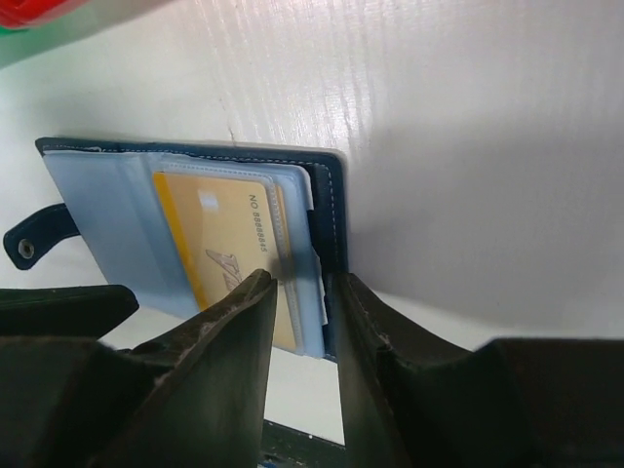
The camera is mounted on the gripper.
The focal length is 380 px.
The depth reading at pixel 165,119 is 15 cm.
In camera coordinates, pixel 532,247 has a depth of 12 cm.
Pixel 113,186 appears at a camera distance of 18 cm.
